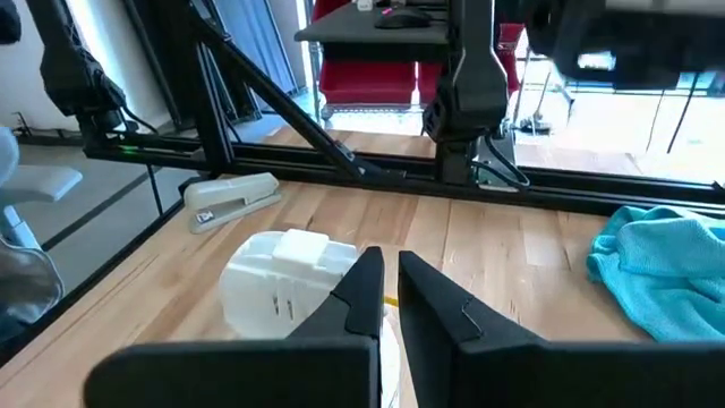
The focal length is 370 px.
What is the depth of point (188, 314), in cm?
35.8
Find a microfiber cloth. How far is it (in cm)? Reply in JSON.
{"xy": [655, 260], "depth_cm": 34.8}
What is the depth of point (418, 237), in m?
0.432
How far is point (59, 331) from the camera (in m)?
0.346
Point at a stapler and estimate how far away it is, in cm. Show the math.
Location: (220, 200)
Edges: (192, 209), (276, 192)
Span in pixels = sqrt((276 - 192)^2 + (209 - 192)^2) = 86 px
Physical span: about 10.9 cm
Depth = focal length * physical span / span in pixels = 370 * 10.9 / 86 = 46.9 cm
